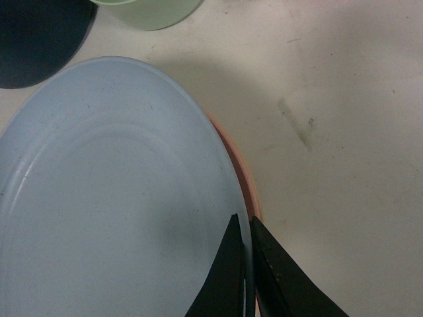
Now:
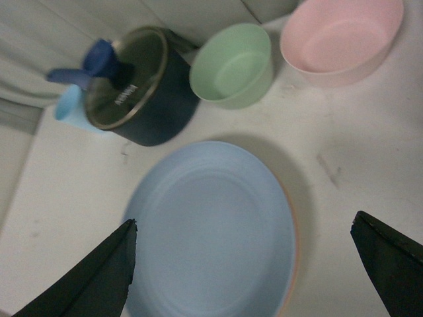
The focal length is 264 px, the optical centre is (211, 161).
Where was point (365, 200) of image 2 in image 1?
[350, 166]
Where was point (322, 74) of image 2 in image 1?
out of view
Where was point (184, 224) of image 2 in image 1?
[70, 215]
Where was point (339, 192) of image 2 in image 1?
[312, 156]
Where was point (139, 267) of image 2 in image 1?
out of view
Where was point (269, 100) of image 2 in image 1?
[205, 16]
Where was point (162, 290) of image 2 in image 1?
out of view
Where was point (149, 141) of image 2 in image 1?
[5, 78]
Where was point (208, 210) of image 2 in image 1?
[109, 189]
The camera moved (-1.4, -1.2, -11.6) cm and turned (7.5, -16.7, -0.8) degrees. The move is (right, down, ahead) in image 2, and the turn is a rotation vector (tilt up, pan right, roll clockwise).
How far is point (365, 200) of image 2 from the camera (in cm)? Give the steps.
In image 1: (350, 166)
Lens distortion: small
Without the rotation = (350, 166) rotated by (-7.5, 16.7, 0.8) degrees = (473, 210)
Shift in x = 473 - 365 = 108 px
Pixels from centre = 473 - 211 = 262 px
Depth = (focal length · move right - pixels from centre · move ahead) / shift = (264 · (-1.4) - 262 · (-11.6)) / 108 = (-369.6 - (-3039.2)) / 108 = 2669.6 / 108 = 24.7 cm
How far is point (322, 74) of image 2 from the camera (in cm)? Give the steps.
In image 1: out of view, so can't triangulate
Estimated depth ≈ 26.8 cm
